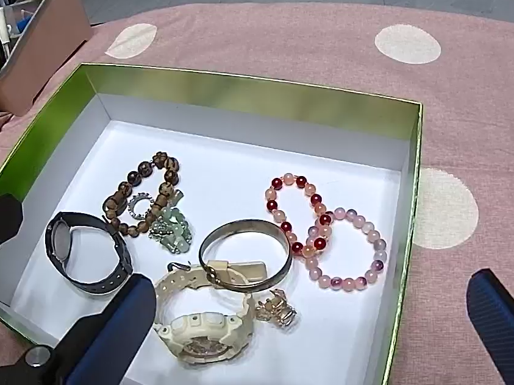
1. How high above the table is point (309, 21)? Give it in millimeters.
0 mm
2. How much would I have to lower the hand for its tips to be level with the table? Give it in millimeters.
106 mm
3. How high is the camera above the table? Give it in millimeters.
232 mm
